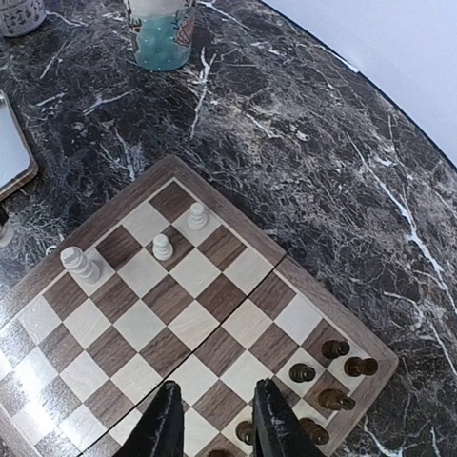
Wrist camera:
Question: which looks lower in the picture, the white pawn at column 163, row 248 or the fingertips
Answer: the fingertips

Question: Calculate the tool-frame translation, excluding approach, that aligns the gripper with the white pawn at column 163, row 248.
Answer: left by 1.6 inches, down by 1.2 inches

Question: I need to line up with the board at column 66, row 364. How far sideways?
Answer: left by 4.7 inches

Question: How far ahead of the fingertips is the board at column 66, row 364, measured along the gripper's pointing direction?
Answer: 3.6 inches

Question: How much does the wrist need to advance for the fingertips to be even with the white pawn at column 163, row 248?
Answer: 6.0 inches

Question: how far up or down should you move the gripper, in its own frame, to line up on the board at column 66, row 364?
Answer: down by 4.1 inches

